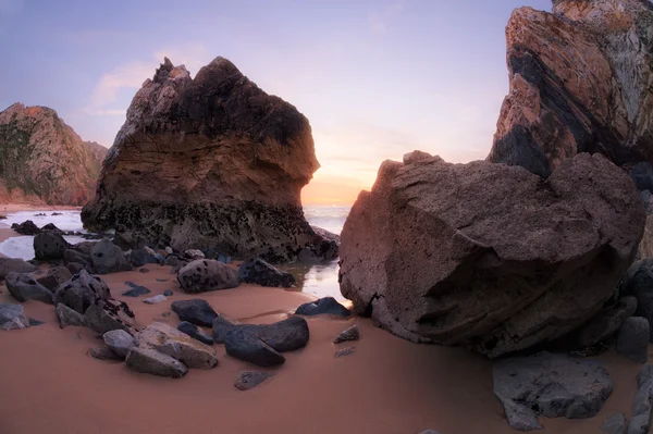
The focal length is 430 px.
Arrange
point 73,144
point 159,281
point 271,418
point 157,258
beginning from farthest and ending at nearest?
point 73,144, point 157,258, point 159,281, point 271,418

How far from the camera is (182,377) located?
284 centimetres

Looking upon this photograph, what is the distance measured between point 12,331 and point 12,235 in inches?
349

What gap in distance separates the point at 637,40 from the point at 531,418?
1867cm

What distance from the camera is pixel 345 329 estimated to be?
385 cm

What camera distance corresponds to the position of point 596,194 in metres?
2.55

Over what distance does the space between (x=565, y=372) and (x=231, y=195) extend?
28.5 ft

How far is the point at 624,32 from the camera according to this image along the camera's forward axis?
1614 cm

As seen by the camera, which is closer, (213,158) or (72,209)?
(213,158)

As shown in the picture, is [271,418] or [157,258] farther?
[157,258]

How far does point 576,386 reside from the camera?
7.64 feet

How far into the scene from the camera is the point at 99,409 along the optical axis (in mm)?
2303

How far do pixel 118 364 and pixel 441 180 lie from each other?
2447 millimetres

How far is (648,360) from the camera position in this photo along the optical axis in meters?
2.50

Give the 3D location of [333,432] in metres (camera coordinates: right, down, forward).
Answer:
(0.04, 1.15, 2.29)

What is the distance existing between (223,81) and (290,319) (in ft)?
26.7

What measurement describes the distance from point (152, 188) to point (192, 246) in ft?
6.27

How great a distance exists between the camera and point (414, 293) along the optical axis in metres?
2.53

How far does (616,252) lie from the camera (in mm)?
2396

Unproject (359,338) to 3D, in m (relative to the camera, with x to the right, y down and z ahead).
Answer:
(0.27, 0.99, 3.51)

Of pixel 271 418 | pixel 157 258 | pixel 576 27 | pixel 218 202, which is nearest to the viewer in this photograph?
pixel 271 418

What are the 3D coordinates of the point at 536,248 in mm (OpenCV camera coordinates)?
(1074, 162, 2211)
